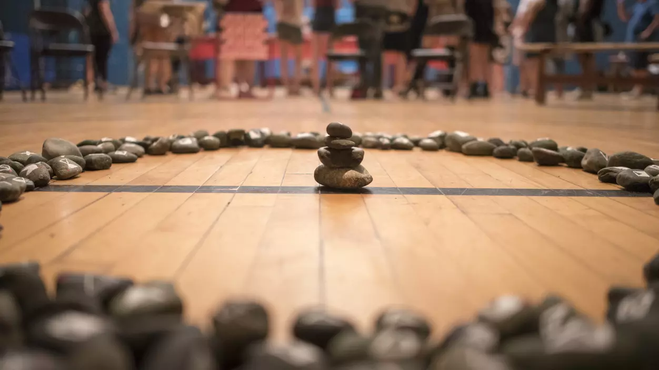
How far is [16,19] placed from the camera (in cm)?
1107

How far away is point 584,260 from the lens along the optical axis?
3.71 feet

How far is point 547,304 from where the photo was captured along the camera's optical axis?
2.75ft

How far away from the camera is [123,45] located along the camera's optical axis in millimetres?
14195

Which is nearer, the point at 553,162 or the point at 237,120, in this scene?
the point at 553,162

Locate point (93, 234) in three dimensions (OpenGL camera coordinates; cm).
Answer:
(-53, -11, -128)

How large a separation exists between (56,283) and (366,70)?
7176 millimetres

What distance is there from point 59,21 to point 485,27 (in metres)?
5.47

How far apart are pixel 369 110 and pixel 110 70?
10811mm

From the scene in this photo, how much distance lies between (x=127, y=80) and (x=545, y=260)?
14497mm

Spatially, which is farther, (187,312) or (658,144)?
(658,144)

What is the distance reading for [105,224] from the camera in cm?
136

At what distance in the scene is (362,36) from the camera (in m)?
7.30

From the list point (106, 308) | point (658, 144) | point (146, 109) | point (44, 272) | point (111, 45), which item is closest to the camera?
point (106, 308)

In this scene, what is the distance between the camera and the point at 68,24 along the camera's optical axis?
7.07 m

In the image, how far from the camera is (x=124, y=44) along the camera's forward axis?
14211mm

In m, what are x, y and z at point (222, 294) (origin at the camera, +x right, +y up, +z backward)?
(-0.18, -0.18, -0.95)

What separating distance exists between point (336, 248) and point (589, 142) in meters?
2.31

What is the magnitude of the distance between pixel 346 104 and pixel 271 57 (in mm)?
5872

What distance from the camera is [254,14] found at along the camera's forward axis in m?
6.77

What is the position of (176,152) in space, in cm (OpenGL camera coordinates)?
(-69, 15, -256)

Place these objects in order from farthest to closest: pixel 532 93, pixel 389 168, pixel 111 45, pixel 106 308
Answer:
pixel 532 93
pixel 111 45
pixel 389 168
pixel 106 308

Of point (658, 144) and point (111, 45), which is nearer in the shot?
point (658, 144)
